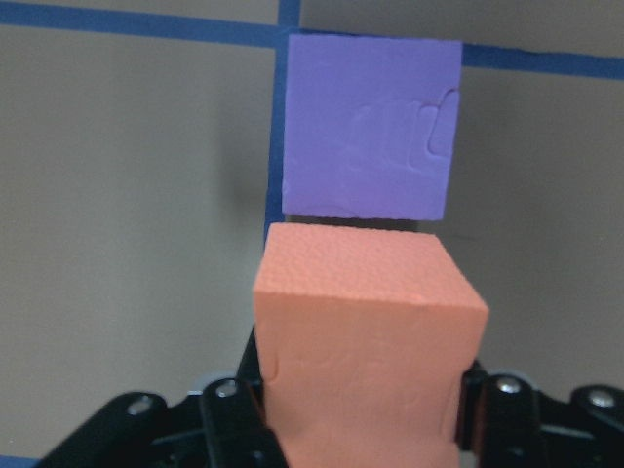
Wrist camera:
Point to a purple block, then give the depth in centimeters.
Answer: [370, 126], 15.5 centimeters
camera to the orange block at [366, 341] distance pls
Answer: The orange block at [366, 341] appears at a camera distance of 11.7 centimeters.
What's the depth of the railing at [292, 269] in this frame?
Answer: I can't find the railing in this picture.
